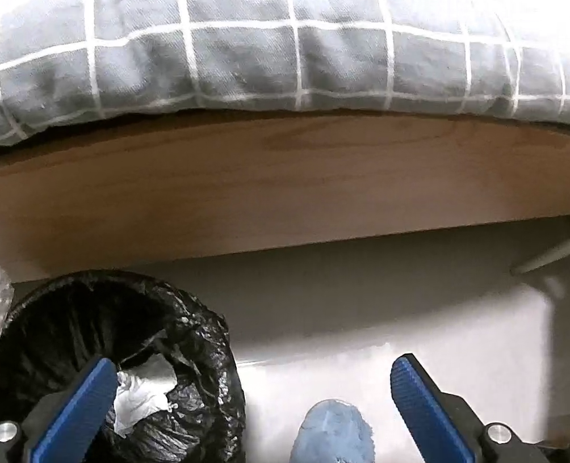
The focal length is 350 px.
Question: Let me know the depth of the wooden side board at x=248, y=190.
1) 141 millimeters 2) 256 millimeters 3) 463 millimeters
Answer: 2

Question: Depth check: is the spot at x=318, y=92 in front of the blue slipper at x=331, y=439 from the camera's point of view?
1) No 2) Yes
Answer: 2

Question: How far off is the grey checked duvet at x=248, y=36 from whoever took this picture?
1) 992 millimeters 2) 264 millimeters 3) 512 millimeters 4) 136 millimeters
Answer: 4

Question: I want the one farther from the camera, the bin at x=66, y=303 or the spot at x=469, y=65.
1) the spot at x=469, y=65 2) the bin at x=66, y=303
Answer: 2

